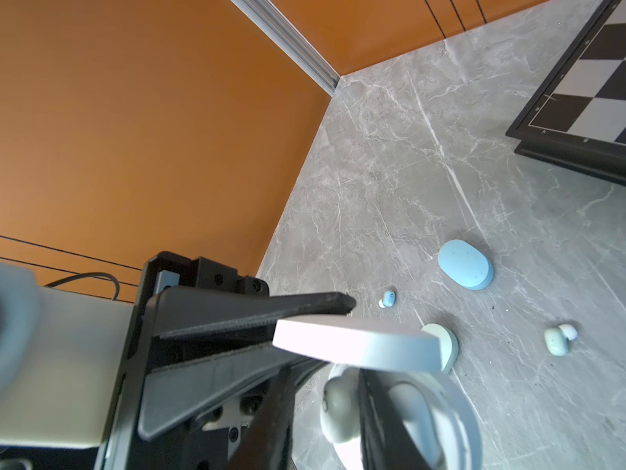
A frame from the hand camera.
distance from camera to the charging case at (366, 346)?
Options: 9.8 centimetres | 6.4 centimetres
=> 6.4 centimetres
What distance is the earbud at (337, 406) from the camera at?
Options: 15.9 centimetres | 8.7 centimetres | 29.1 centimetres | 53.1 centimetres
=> 8.7 centimetres
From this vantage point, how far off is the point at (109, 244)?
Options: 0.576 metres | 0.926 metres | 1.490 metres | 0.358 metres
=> 0.576 metres
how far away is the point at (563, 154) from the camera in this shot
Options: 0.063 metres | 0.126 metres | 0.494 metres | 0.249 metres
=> 0.249 metres
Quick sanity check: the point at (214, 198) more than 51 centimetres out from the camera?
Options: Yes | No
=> Yes
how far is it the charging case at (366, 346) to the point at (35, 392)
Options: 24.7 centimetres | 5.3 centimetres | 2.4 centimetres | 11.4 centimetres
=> 11.4 centimetres
